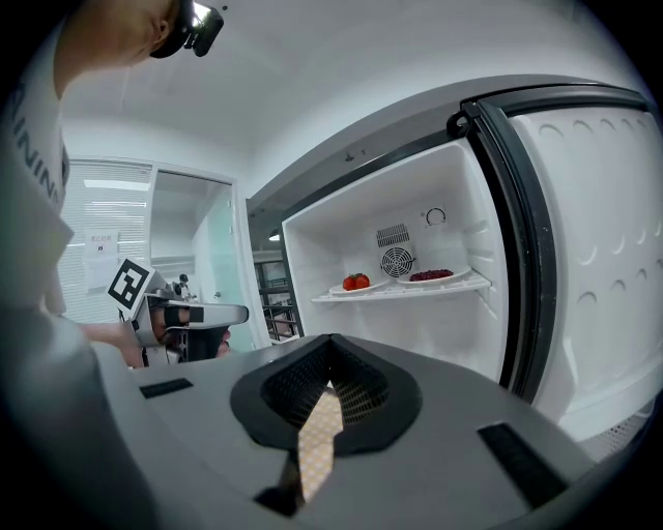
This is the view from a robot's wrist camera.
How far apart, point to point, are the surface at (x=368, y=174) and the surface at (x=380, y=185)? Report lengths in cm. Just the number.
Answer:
3.3
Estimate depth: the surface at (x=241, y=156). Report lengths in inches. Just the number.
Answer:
65.3
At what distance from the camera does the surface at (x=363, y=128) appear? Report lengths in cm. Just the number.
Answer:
96.1
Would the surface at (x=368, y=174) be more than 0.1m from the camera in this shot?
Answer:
yes
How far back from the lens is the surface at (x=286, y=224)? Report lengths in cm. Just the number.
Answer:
31.5
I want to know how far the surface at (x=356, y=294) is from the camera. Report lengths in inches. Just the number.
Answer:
11.5
